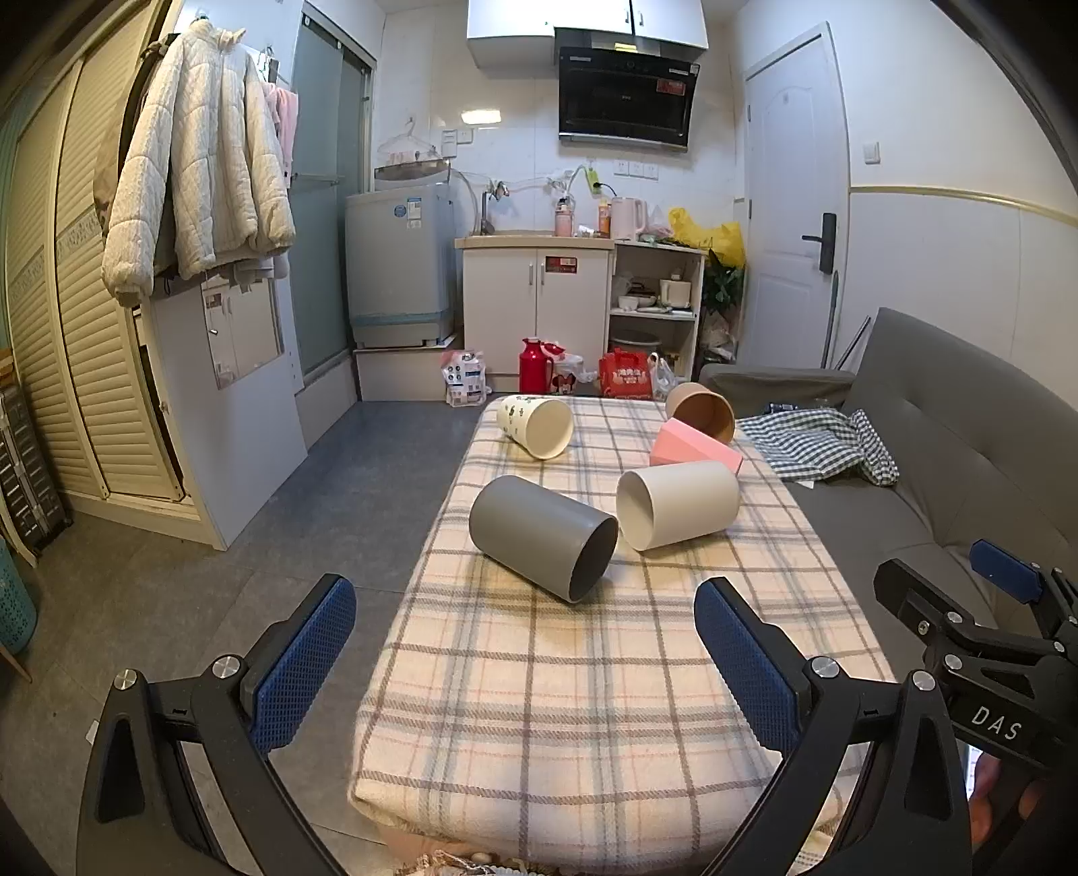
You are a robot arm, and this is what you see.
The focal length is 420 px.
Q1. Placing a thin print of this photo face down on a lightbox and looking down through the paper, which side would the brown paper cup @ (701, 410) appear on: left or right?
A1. Left.

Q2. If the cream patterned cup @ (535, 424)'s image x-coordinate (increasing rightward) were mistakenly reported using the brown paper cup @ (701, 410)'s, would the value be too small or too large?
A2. Too large.

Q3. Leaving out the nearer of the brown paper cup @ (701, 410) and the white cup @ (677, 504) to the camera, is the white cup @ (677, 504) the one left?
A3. No.

